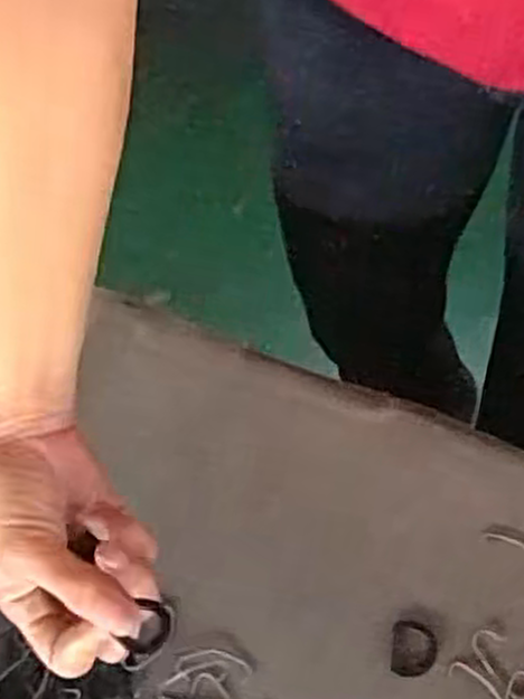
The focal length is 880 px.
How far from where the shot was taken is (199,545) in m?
0.458

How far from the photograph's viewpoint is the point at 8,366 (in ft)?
1.198

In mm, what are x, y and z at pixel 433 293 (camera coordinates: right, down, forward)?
(139, -42, 718)

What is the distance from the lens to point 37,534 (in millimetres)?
355

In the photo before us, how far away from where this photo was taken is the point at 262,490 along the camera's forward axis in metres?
0.471

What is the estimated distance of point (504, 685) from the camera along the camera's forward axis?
1.342 ft

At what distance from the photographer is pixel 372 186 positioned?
55.0cm

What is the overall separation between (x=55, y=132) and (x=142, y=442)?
176mm

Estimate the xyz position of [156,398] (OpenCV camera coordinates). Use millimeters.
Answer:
(-56, 29, 485)

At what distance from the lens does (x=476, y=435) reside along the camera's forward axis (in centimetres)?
46.6

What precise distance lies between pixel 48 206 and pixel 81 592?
0.485ft

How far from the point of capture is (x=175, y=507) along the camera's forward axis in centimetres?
46.5

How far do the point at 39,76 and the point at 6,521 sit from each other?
0.535 feet

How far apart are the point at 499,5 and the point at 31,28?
0.181 metres

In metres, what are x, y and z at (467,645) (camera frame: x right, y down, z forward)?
(0.104, 0.150, 0.421)

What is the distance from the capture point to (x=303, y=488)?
0.471 m
